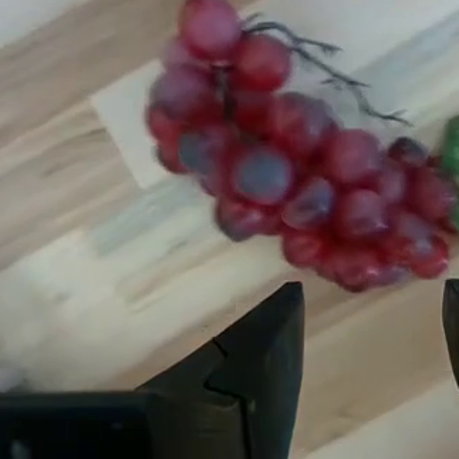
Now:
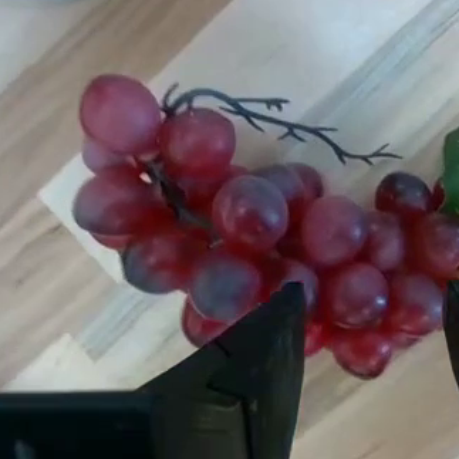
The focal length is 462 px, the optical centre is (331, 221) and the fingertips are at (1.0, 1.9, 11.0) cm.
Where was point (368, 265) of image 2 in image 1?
[375, 193]
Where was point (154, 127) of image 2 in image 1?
[233, 41]
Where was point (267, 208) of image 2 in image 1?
[311, 122]
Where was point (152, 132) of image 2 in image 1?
[231, 45]
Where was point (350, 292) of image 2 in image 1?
[357, 209]
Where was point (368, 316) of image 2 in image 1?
[368, 232]
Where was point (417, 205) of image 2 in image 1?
[418, 162]
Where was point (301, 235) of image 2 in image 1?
[327, 155]
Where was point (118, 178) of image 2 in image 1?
[194, 74]
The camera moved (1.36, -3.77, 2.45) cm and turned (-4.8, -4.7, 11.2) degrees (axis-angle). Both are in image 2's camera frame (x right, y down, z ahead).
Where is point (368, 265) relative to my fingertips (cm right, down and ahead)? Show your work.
Match in image 1: (375, 193)
Lens distortion: small
Without the rotation = (375, 193) rotated by (4.8, 4.7, -11.2) degrees = (404, 142)
Parallax in y = 142 − 265 = -123 px
Pixels from centre = 142 − 221 = -79 px
Depth = (focal length × move down − pixels from centre × move ahead) / parallax = (462 × (-3.77) − (-79) × 2.45) / (-123) = (-1741.74 − (-193.55)) / (-123) = -1548.19 / (-123) = 12.6 cm
Right of the camera = (x − centre x) × depth / focal length = (368 − 331) × 12.6 / 462 = 1.0 cm
Down from the camera = (y − centre y) × depth / focal length = (265 − 221) × 12.6 / 462 = 1.2 cm
Offset = (right, down, depth) − fingertips = (1.0, 1.2, 12.6) − (1.0, 1.9, 11.0) = (0.0, -0.7, 1.6) cm
Between the fingers? no
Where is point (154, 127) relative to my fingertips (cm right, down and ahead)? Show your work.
Match in image 1: (233, 41)
Lens distortion: small
Without the rotation = (233, 41) rotated by (4.8, 4.7, -11.2) degrees = (232, 18)
Parallax in y = 18 − 127 = -109 px
Pixels from centre = 18 − 221 = -203 px
Depth = (focal length × move down − pixels from centre × move ahead) / parallax = (462 × (-3.77) − (-203) × 2.45) / (-109) = (-1741.74 − (-497.35)) / (-109) = -1244.39 / (-109) = 11.4 cm
Right of the camera = (x − centre x) × depth / focal length = (154 − 331) × 11.4 / 462 = -4.4 cm
Down from the camera = (y − centre y) × depth / focal length = (127 − 221) × 11.4 / 462 = -2.3 cm
Offset = (right, down, depth) − fingertips = (-4.4, -2.3, 11.4) − (1.0, 1.9, 11.0) = (-5.4, -4.2, 0.4) cm
Between the fingers? no
